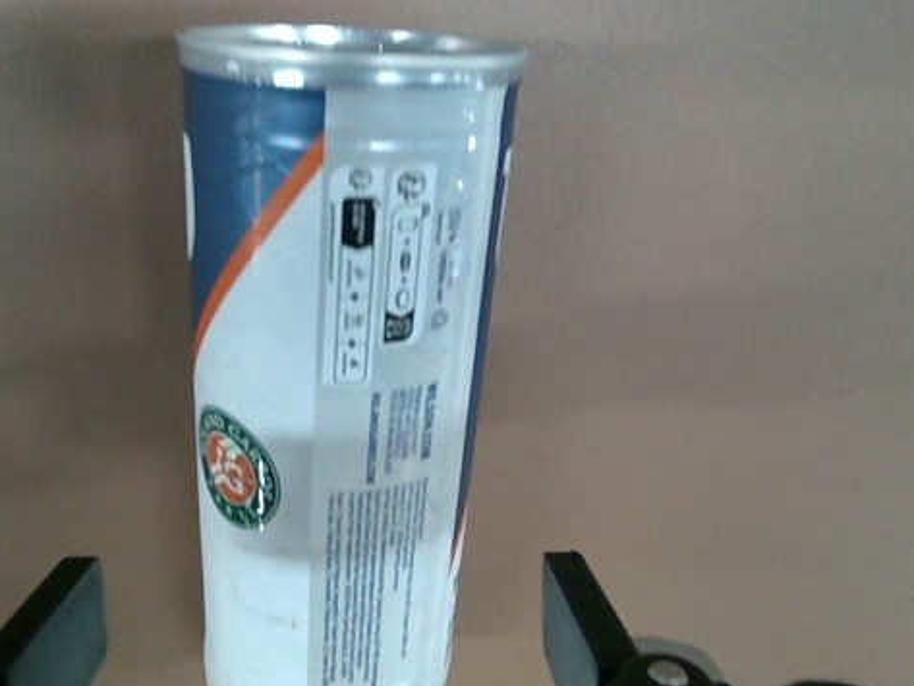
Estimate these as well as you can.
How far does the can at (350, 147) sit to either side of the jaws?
Looks like 0.7 cm right.

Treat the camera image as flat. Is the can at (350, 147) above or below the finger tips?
In the camera image, the can at (350, 147) is above the finger tips.

